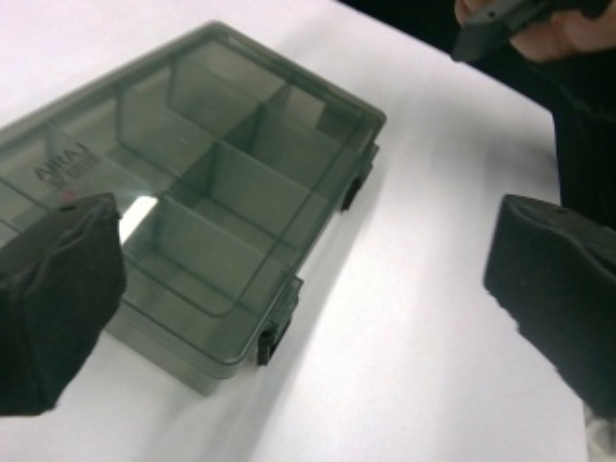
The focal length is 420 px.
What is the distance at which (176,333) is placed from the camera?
140mm

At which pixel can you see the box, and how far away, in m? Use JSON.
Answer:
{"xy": [185, 174], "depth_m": 0.190}

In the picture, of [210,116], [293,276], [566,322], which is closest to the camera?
[566,322]

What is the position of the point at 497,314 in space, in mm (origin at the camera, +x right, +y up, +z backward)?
(114, -50, -260)

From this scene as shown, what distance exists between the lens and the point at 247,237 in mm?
230

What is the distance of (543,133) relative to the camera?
1.524 ft

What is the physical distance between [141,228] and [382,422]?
5.38 inches

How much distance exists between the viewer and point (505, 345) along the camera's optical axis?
0.809 feet

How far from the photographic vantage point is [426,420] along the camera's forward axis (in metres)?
0.199

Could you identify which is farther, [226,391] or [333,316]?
[333,316]

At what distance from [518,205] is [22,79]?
0.948ft

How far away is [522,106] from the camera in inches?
19.46

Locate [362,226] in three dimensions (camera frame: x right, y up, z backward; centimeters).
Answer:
(3.4, 0.3, -27.0)

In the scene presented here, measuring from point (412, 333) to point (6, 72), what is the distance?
291mm

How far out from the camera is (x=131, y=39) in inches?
12.50

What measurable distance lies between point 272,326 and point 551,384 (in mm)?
172

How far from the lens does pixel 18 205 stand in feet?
0.482

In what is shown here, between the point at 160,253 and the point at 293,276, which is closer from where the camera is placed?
the point at 293,276
